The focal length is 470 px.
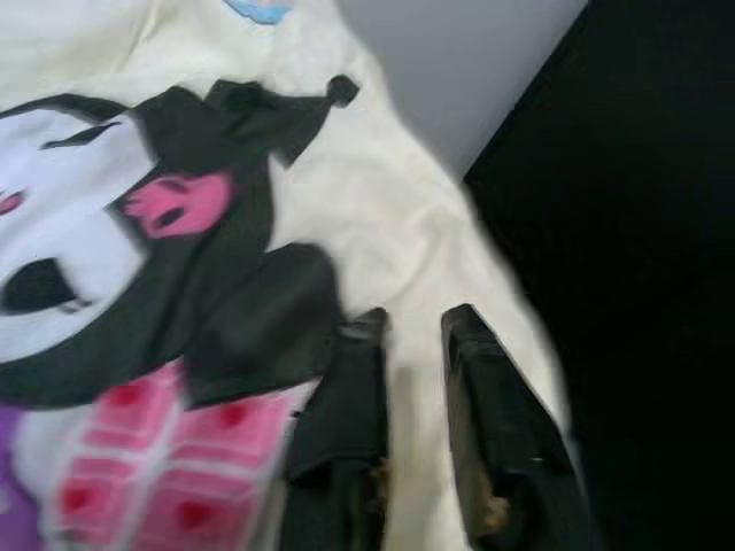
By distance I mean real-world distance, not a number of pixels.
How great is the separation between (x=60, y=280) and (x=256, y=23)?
18.4 cm

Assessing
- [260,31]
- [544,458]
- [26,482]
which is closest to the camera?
[544,458]

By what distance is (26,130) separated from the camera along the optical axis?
0.476 feet

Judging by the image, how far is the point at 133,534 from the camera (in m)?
0.103

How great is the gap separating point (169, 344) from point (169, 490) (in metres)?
0.034

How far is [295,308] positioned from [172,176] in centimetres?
6.2

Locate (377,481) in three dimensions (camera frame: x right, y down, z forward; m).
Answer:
(0.002, 0.029, 0.065)

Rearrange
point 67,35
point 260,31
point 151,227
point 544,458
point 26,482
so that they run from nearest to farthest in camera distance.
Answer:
point 544,458
point 26,482
point 151,227
point 67,35
point 260,31

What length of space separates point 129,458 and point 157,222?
0.214ft

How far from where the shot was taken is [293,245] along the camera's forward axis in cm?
14.5

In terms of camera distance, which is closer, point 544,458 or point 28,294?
point 544,458

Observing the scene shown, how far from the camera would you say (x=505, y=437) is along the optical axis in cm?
6.7

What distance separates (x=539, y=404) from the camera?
0.242 ft

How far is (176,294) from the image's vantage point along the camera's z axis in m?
0.125

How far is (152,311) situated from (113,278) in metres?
0.016

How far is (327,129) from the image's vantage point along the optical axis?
0.198 meters

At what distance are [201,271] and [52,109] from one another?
0.085 meters

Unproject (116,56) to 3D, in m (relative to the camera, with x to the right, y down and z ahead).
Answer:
(-0.107, -0.091, 0.199)

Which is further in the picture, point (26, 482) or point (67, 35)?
point (67, 35)

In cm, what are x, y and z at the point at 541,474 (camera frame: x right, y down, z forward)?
(2.4, 2.8, 6.3)

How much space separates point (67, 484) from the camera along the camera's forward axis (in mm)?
104

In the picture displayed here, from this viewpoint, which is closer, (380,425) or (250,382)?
(380,425)

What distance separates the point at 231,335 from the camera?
0.396 feet
